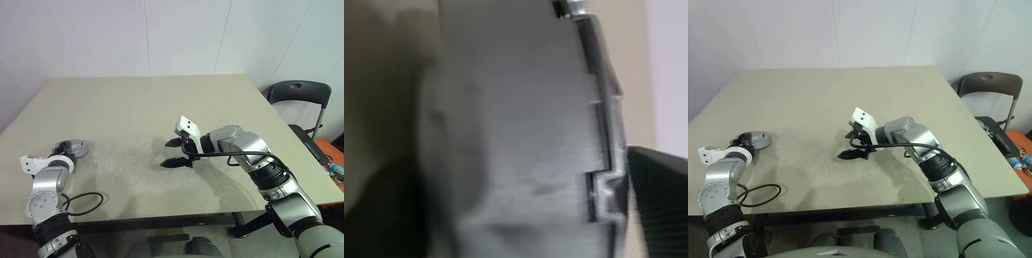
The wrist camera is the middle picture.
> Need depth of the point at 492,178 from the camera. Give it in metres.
0.074 metres from the camera.
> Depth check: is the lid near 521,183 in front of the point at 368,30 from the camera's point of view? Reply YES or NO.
YES
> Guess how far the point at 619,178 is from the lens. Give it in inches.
It's 3.1 inches away.
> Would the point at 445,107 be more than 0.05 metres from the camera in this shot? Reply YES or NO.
YES
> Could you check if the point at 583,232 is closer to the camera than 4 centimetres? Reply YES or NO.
NO
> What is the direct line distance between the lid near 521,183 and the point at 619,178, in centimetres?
Looks like 1.8 centimetres.
